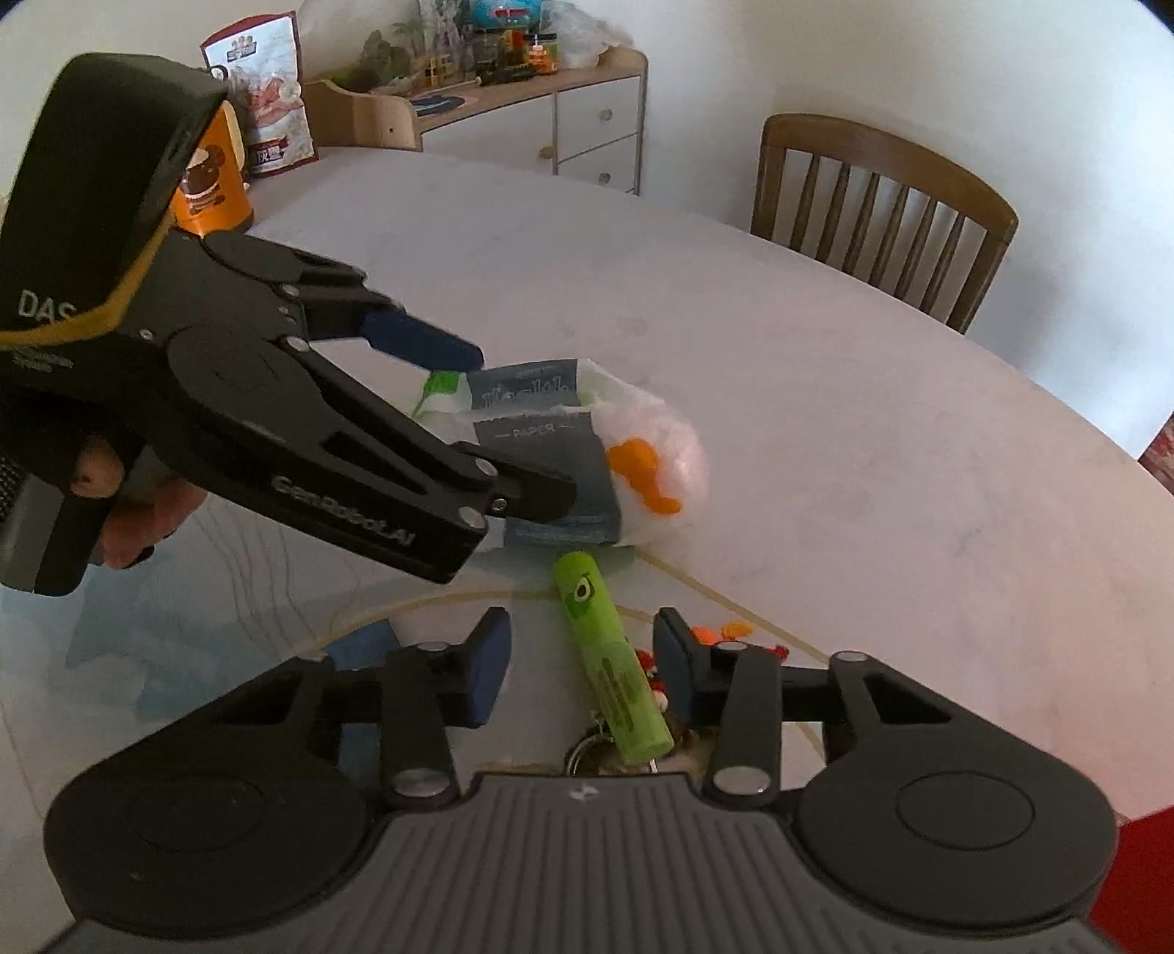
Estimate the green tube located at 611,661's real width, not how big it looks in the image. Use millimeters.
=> 18 millimeters.
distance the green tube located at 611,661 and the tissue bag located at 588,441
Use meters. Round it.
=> 0.07 meters.
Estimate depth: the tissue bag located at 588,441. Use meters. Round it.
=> 0.19 meters.
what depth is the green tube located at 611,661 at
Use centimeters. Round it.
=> 17 centimeters.
